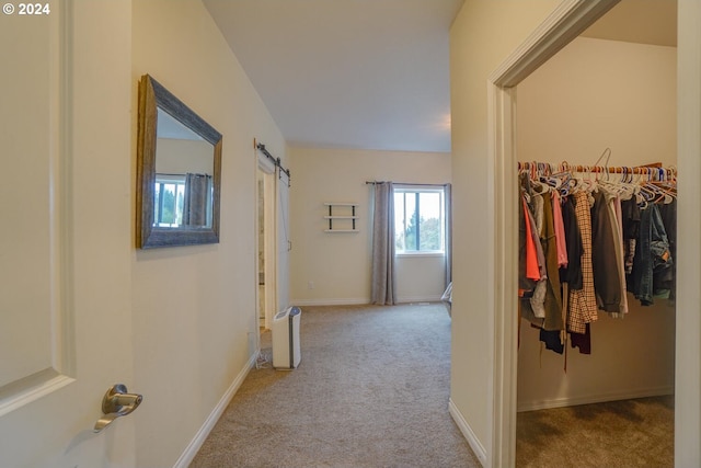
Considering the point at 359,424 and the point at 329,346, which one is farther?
the point at 329,346

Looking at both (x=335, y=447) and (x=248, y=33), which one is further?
(x=248, y=33)

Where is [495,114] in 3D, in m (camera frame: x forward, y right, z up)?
(1.25, 0.68, 0.56)

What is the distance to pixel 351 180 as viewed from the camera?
4422 mm

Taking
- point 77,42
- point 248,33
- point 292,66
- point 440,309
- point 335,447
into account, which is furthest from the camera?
point 440,309

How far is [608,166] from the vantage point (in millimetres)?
1742

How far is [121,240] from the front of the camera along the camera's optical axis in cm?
60

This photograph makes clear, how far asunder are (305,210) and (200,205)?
2896 mm

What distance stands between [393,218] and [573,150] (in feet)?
9.11

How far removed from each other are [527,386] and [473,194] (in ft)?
4.52

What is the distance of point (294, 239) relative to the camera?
4348 millimetres

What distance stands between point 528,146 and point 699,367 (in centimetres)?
150

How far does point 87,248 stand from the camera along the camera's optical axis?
0.51 m

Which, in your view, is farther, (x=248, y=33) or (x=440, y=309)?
(x=440, y=309)

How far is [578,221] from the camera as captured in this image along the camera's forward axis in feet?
4.70

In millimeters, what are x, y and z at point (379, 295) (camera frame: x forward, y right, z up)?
(4352, 476, -1005)

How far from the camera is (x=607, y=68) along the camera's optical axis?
5.72ft

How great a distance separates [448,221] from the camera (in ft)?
14.8

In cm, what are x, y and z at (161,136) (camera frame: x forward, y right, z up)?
(116, -82, 42)

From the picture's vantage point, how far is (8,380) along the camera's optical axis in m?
0.39

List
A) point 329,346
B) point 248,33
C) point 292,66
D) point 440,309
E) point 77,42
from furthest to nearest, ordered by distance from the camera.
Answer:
point 440,309 > point 329,346 > point 292,66 > point 248,33 > point 77,42

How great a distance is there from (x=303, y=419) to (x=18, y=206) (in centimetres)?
182

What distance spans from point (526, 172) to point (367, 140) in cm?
286
